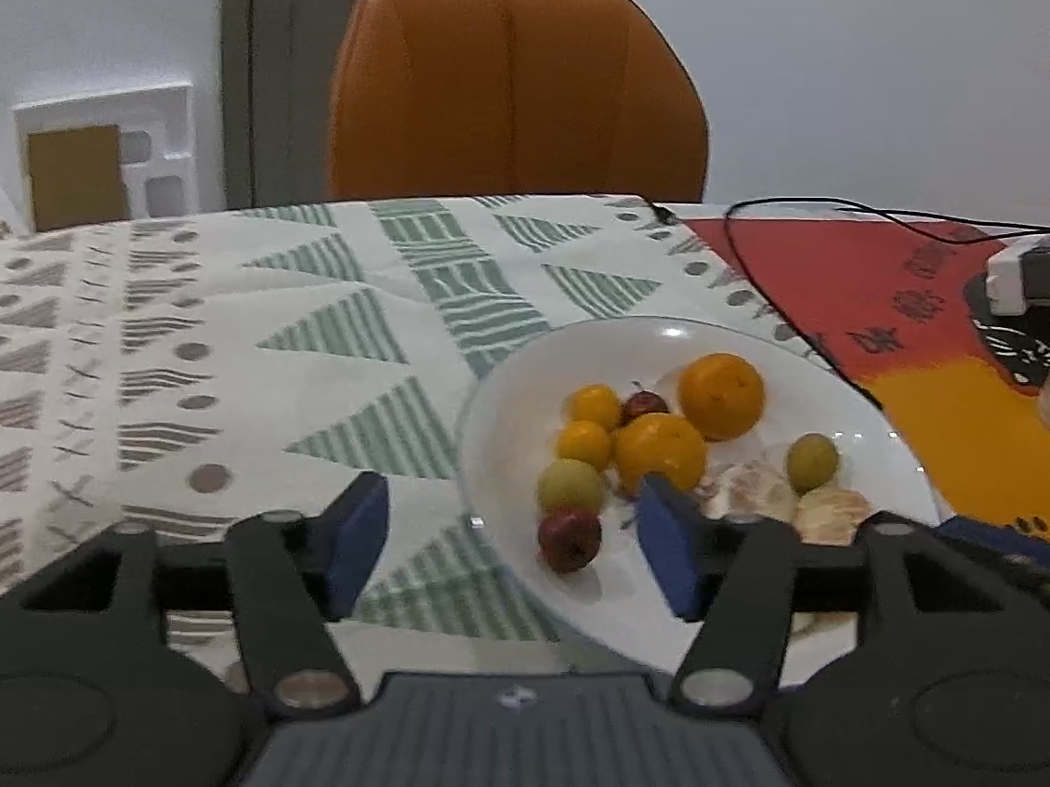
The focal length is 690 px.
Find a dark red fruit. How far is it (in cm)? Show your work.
Location: (566, 534)
Opposite edges: (538, 541), (600, 541)
Apparent span = 600 - 538 = 62 px
Physical span ≈ 2.3 cm
Distance from the camera = focal length × physical span / apparent span = 690 × 2.3 / 62 = 25.6 cm
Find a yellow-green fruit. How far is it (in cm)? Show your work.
Location: (570, 483)
Opposite edges: (537, 486), (604, 485)
Apparent span = √((604 - 537)² + (486 - 485)²) = 67 px
Physical span ≈ 2.6 cm
Distance from the camera = focal length × physical span / apparent span = 690 × 2.6 / 67 = 26.8 cm
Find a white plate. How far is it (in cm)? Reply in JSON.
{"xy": [612, 601], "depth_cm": 23.9}
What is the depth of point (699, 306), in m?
0.434
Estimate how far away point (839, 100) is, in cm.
94.9
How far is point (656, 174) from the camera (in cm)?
82.4
